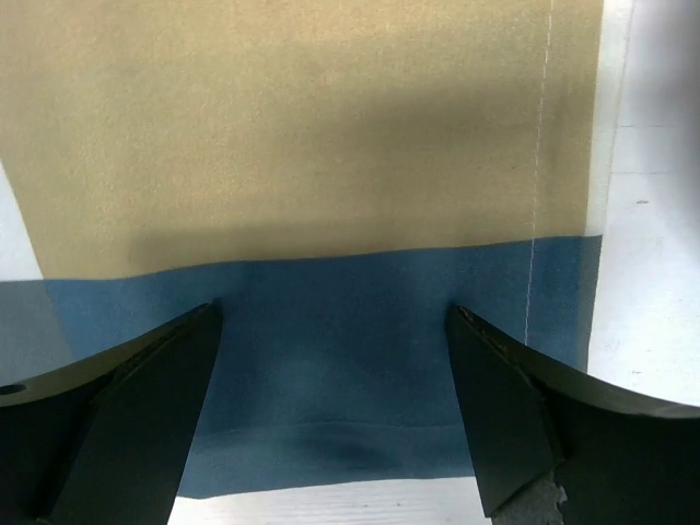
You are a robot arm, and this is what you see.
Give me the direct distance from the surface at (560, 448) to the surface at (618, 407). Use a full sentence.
The estimated distance from the surface at (618, 407) to the surface at (560, 448) is 0.5 inches.
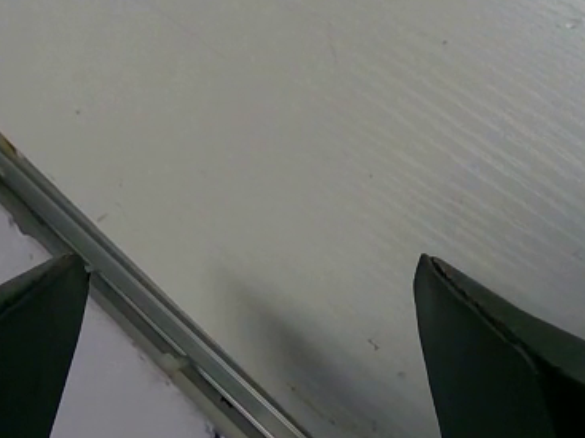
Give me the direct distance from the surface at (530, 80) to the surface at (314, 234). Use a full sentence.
The estimated distance from the surface at (314, 234) to the surface at (530, 80) is 3.2 inches.
